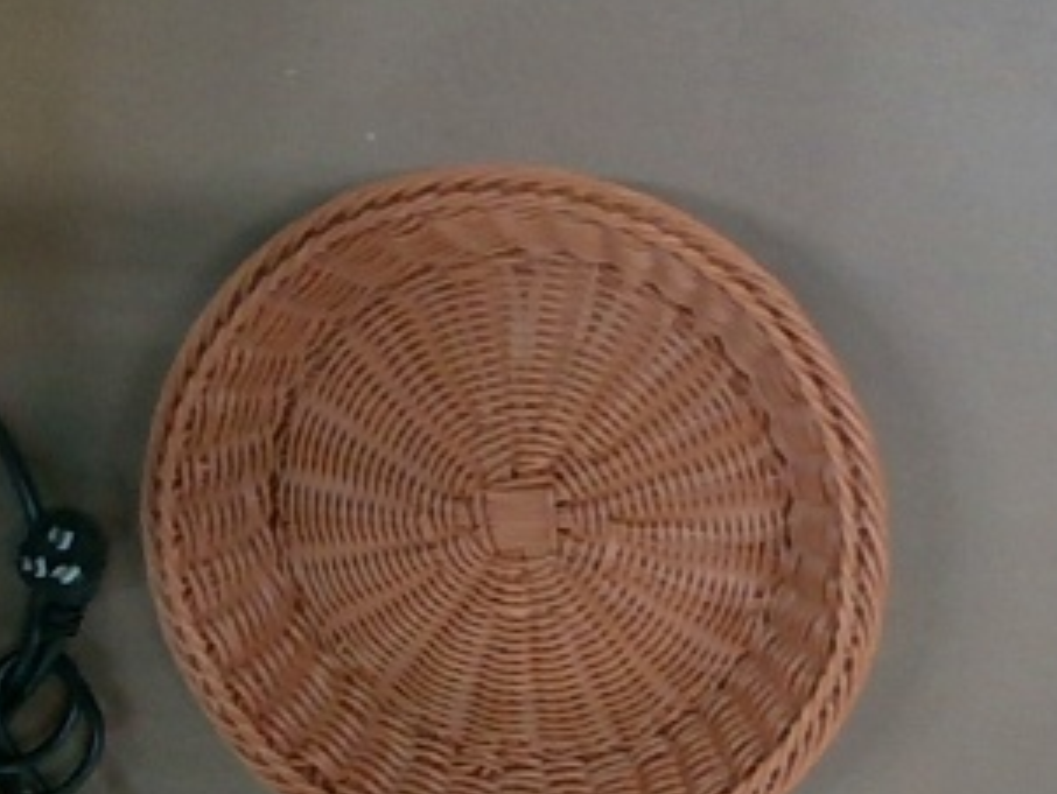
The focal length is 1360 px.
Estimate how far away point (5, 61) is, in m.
0.578
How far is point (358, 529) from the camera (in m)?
0.581
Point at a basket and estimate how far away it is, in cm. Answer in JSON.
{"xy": [516, 501], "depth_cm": 56.9}
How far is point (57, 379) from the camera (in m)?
0.598
